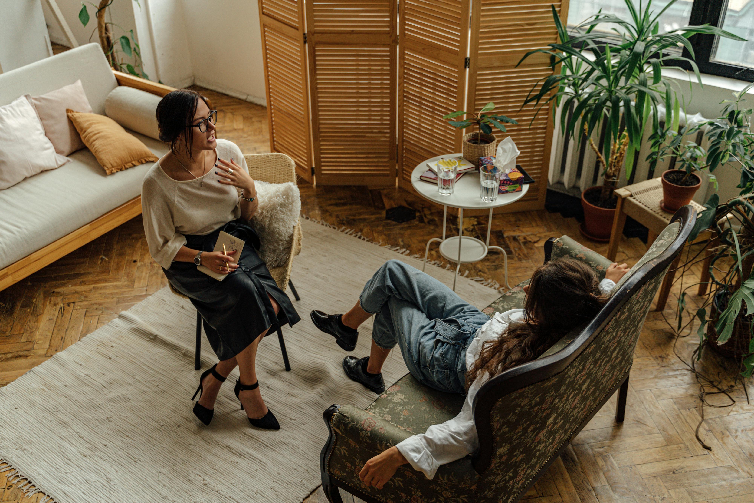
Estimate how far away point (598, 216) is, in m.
3.54
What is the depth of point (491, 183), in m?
2.76
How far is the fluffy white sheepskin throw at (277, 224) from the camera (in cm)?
263.5
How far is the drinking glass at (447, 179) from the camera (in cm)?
280.5
